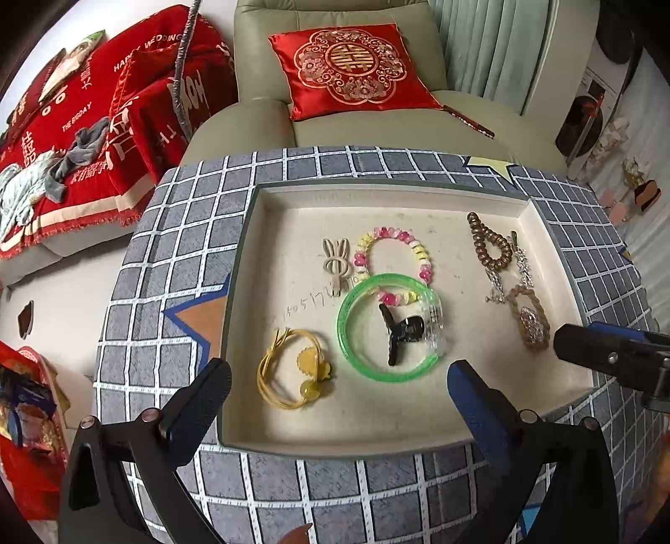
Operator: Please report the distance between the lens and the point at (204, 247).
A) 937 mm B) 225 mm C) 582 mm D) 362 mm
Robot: B
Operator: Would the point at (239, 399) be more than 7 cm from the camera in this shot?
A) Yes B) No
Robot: A
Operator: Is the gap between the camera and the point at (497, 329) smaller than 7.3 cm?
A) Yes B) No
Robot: B
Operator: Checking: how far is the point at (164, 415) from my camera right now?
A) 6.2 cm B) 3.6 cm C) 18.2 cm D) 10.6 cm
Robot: A
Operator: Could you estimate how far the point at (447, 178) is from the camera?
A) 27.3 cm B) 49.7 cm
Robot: A
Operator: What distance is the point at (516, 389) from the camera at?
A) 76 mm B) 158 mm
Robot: B
